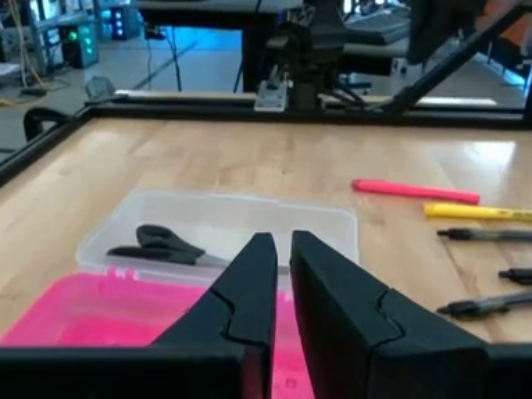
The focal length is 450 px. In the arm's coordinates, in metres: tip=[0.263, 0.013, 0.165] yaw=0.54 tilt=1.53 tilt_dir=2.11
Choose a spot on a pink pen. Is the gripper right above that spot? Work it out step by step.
Pink pen: at (364, 185)
Going straight down, the gripper lands: below the image
Gap right in the image ≈ 0.134 m
Gap up in the image ≈ 0.375 m
Image right, in the arm's axes = (cos(yaw), sin(yaw)) = (cos(0.54), sin(0.54)) = (0.858, 0.514)
Image up, in the arm's axes = (-sin(yaw), cos(yaw)) = (-0.514, 0.858)
Move = gap right · image right + gap up · image up = 0.134 · (0.858, 0.514) + 0.375 · (-0.514, 0.858) = (-0.078, 0.391) m
Goal = tip + move = (0.263, 0.013) + (-0.078, 0.391) = (0.185, 0.404) m
Length of the move = √((-0.078)² + 0.391²) = 0.399 m
Lined up (within 0.02 m)? 0.399 ≥ 0.02, so no
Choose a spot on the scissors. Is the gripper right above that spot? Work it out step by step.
Scissors: at (160, 246)
Going straight down, the gripper lands: below the image
Gap right in the image ≈ -0.077 m
Gap up in the image ≈ 0.239 m
Image right, in the arm's axes = (cos(yaw), sin(yaw)) = (cos(0.54), sin(0.54)) = (0.858, 0.514)
Image up, in the arm's axes = (-sin(yaw), cos(yaw)) = (-0.514, 0.858)
Move = gap right · image right + gap up · image up = -0.077 · (0.858, 0.514) + 0.239 · (-0.514, 0.858) = (-0.189, 0.165) m
Goal = tip + move = (0.263, 0.013) + (-0.189, 0.165) = (0.074, 0.178) m
Length of the move = √((-0.189)² + 0.165²) = 0.251 m
Lined up (within 0.02 m)? 0.251 ≥ 0.02, so no
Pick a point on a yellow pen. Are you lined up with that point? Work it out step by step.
Yellow pen: at (445, 210)
Going straight down, the gripper lands: below the image
Gap right in the image ≈ 0.202 m
Gap up in the image ≈ 0.316 m
Image right, in the arm's axes = (cos(yaw), sin(yaw)) = (cos(0.54), sin(0.54)) = (0.858, 0.514)
Image up, in the arm's axes = (-sin(yaw), cos(yaw)) = (-0.514, 0.858)
Move = gap right · image right + gap up · image up = 0.202 · (0.858, 0.514) + 0.316 · (-0.514, 0.858) = (0.011, 0.375) m
Goal = tip + move = (0.263, 0.013) + (0.011, 0.375) = (0.274, 0.388) m
Length of the move = √(0.011² + 0.375²) = 0.375 m
Lined up (within 0.02 m)? 0.375 ≥ 0.02, so no
